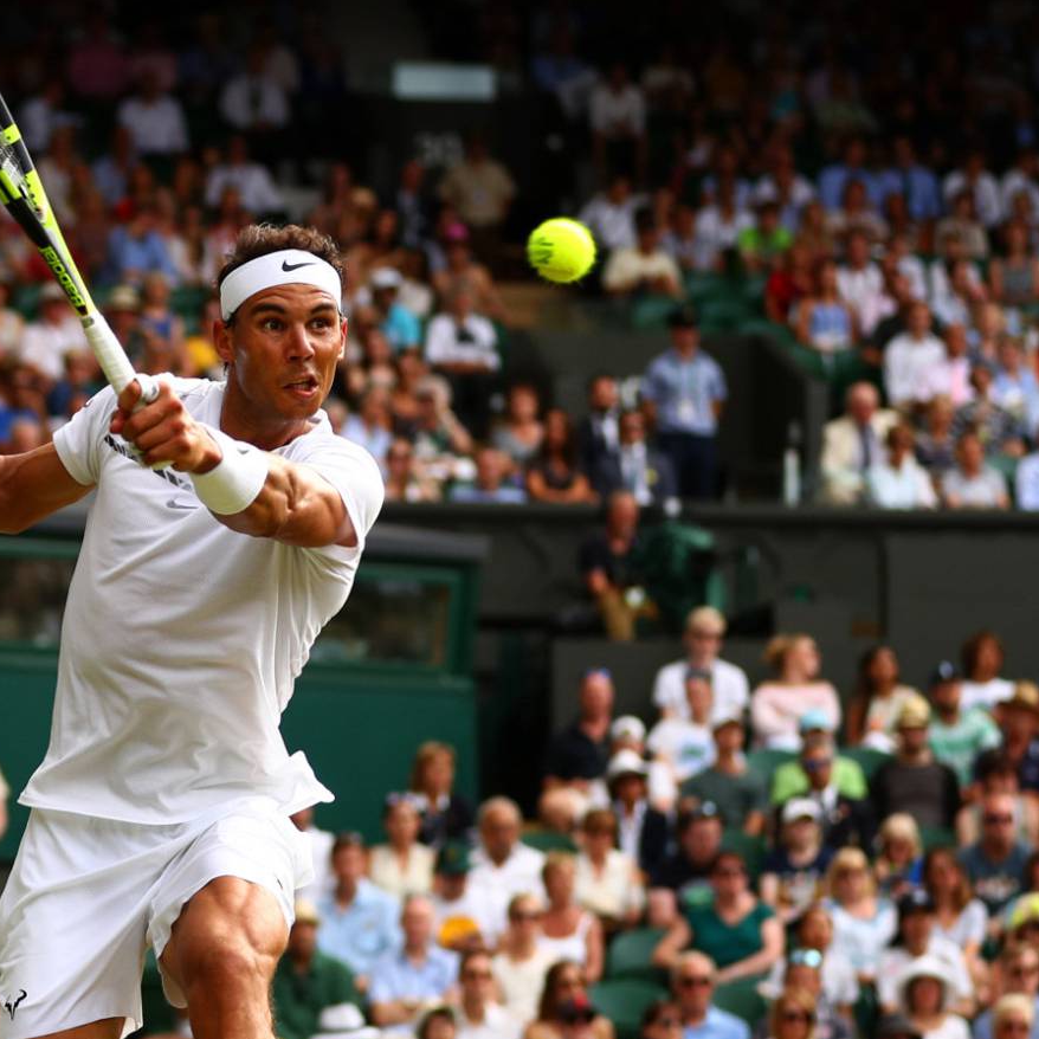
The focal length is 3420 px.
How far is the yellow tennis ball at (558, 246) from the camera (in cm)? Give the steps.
Edges: (526, 250), (598, 250)
True size ≈ 15.4 cm
Size in the image = 598 - 526 = 72 px
Distance = focal length * true size / size in the image = 3420 * 15.4 / 72 = 731.5 cm
